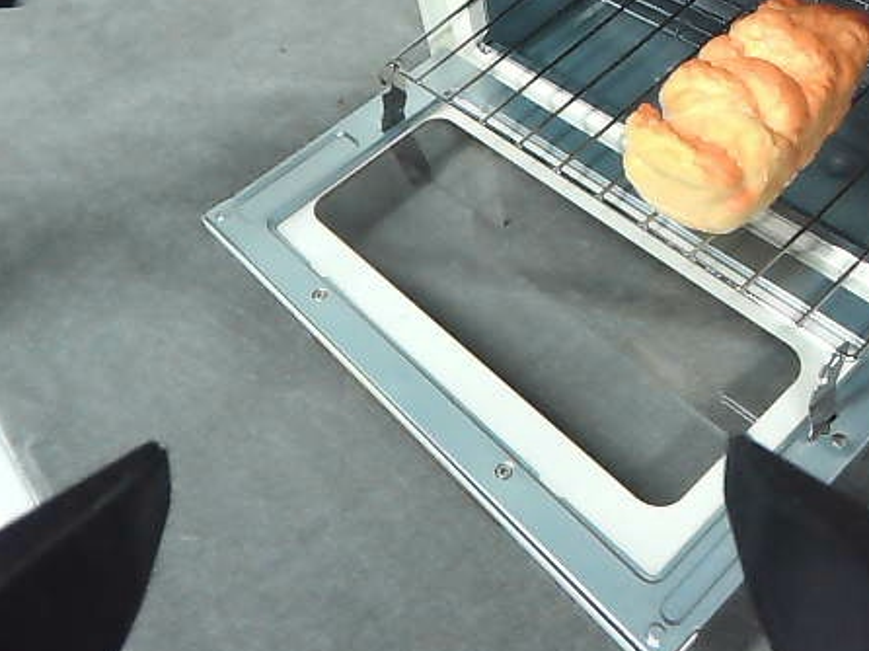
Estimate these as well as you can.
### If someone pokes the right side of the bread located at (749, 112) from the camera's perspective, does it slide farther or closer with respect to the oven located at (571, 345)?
closer

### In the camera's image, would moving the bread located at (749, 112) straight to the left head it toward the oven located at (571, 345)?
yes

